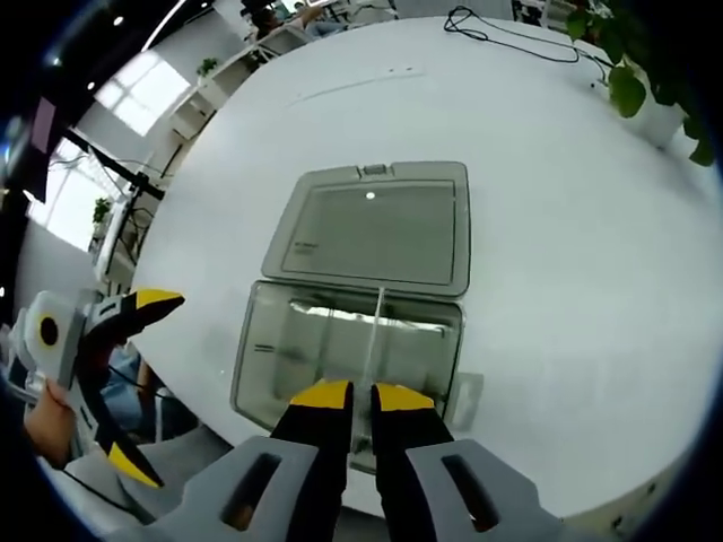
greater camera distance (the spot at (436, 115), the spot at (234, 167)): The spot at (234, 167).
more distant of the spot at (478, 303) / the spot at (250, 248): The spot at (250, 248).
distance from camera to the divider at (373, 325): 0.183 m.
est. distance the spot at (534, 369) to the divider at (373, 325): 0.133 m.
